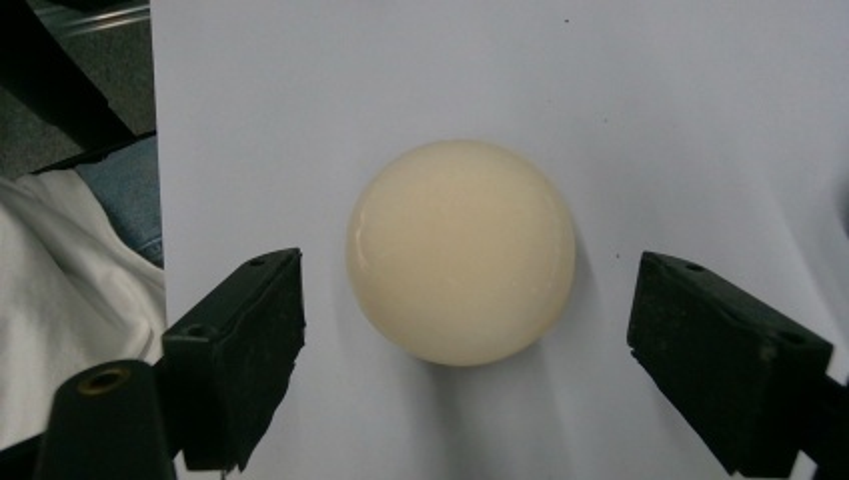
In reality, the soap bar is 6.3 centimeters wide.
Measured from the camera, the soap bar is 11.4 centimeters away.
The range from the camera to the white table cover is 15.8 centimeters.
